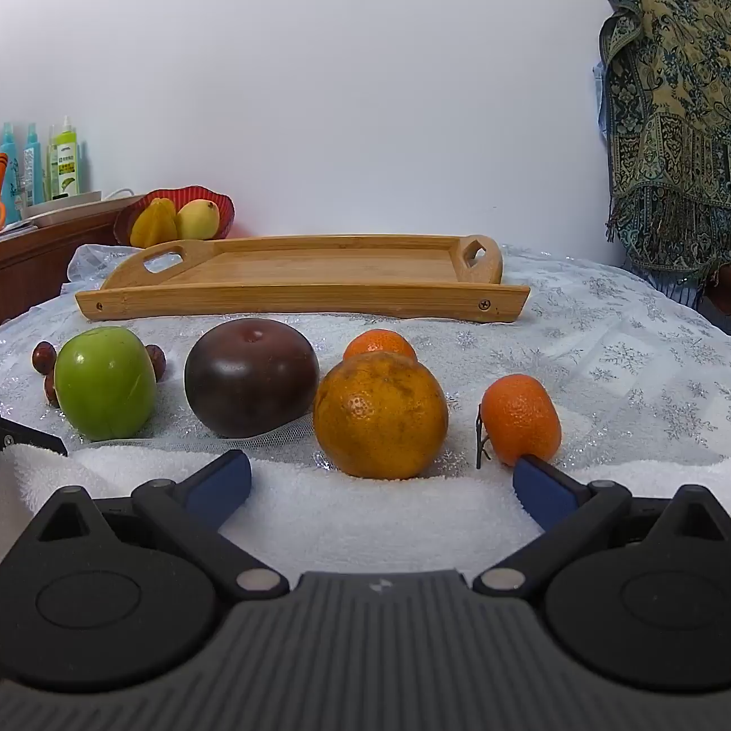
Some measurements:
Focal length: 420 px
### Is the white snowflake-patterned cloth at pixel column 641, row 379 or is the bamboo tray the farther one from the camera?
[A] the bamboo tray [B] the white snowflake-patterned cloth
[A]

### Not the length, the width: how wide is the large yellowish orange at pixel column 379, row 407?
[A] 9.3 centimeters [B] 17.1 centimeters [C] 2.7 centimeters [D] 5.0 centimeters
[D]

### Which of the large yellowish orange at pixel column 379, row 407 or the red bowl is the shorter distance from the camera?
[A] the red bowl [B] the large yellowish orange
[B]

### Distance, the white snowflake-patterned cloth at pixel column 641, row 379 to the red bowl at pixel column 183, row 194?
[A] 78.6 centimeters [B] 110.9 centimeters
[A]

